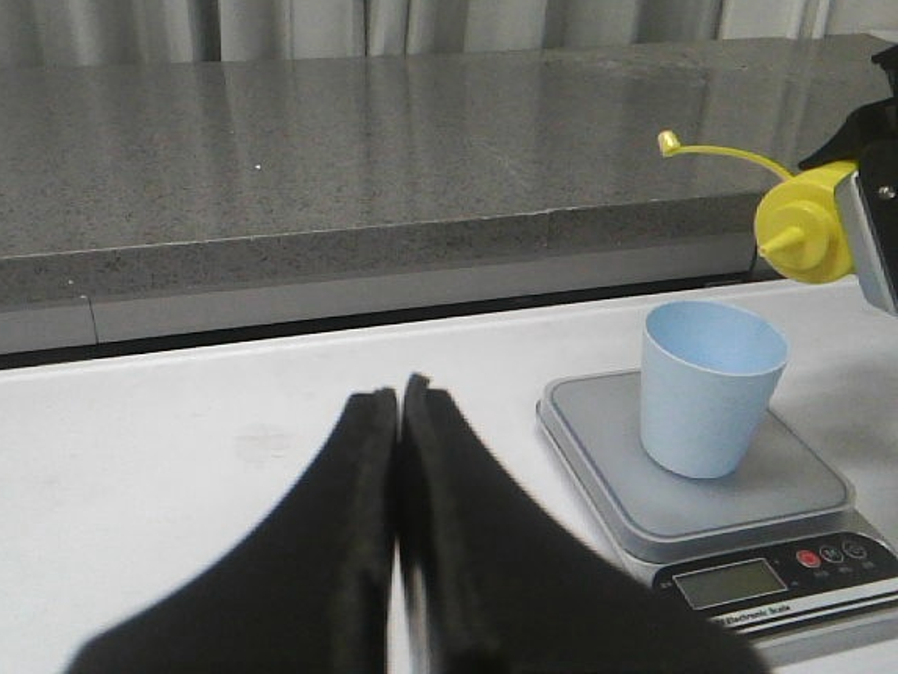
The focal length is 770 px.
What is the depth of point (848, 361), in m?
0.62
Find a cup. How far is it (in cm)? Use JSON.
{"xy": [715, 356], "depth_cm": 45.3}
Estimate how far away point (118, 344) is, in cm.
62.4
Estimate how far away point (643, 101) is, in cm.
94.8
